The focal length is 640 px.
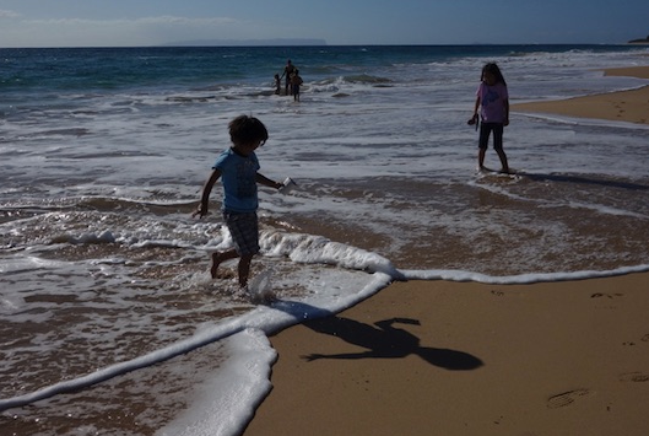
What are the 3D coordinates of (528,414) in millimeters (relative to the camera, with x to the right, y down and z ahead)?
(954, 918, 3065)

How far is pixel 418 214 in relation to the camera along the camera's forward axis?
668 centimetres

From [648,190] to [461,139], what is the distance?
4.50 meters

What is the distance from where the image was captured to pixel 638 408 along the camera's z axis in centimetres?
307

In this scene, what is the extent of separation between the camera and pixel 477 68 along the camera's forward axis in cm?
4230

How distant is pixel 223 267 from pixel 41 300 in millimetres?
1456

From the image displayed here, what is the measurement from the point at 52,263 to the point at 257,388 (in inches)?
111

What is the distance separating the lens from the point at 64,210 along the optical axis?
275 inches

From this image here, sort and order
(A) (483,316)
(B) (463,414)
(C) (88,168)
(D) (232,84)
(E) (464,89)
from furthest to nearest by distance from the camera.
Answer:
1. (D) (232,84)
2. (E) (464,89)
3. (C) (88,168)
4. (A) (483,316)
5. (B) (463,414)

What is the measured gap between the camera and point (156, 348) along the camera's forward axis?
12.6 feet

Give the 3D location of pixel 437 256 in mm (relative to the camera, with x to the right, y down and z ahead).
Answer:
(945, 317, 5432)

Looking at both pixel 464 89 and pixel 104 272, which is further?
pixel 464 89

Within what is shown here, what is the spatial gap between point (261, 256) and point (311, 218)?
1099 mm

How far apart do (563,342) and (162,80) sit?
1382 inches

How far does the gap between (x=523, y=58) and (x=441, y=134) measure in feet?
175

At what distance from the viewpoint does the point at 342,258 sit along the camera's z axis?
534cm

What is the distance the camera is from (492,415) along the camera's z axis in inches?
121

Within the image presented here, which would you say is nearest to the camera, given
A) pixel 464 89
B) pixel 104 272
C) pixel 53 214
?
pixel 104 272

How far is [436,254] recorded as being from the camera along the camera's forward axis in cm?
546

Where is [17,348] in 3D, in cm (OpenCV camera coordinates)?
(-183, 77, 383)

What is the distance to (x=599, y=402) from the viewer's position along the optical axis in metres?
3.14

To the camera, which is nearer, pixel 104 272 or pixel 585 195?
pixel 104 272

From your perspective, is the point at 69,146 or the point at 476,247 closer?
the point at 476,247
